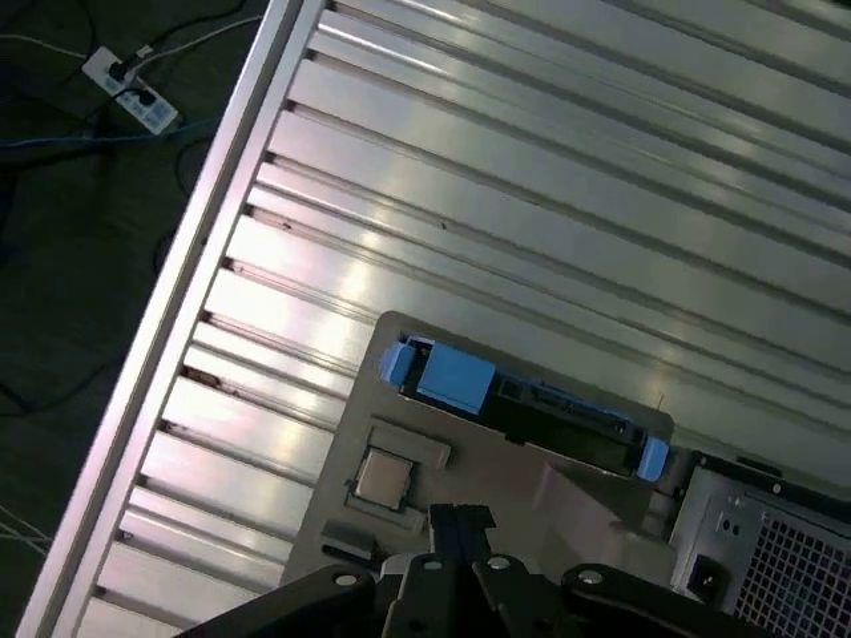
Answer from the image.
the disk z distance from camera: 0.21 m
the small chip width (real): 0.03 m
